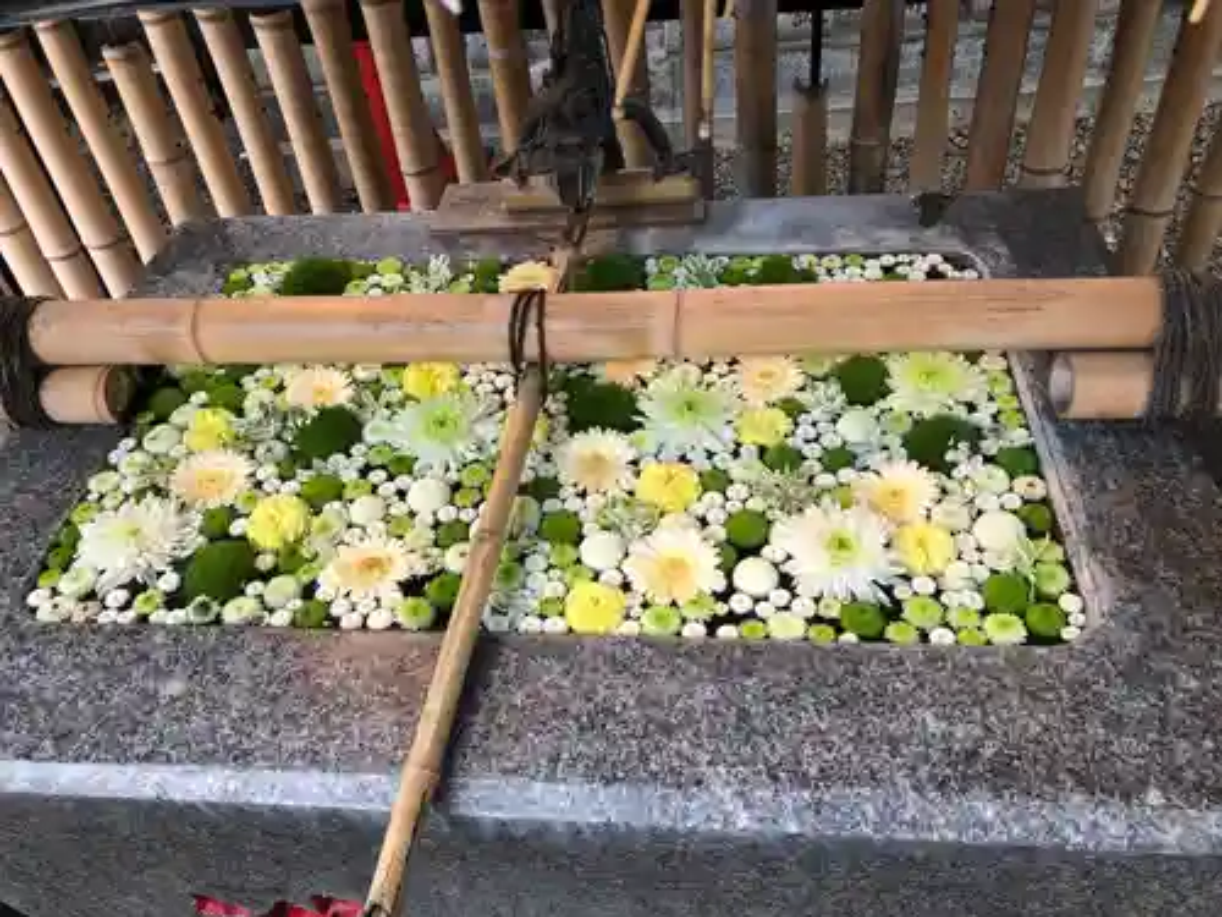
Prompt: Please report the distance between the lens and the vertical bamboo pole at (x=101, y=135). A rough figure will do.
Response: The vertical bamboo pole at (x=101, y=135) sits about 79 in away.

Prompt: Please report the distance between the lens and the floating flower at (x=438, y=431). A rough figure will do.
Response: The floating flower at (x=438, y=431) sits about 57 in away.

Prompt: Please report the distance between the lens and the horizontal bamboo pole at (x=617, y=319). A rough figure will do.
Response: The horizontal bamboo pole at (x=617, y=319) sits about 54 in away.

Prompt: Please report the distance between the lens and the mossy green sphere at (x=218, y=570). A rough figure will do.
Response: The mossy green sphere at (x=218, y=570) sits about 53 in away.

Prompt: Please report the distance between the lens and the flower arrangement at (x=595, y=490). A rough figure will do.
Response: The flower arrangement at (x=595, y=490) sits about 55 in away.

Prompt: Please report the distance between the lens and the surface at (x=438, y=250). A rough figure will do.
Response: The surface at (x=438, y=250) sits about 65 in away.

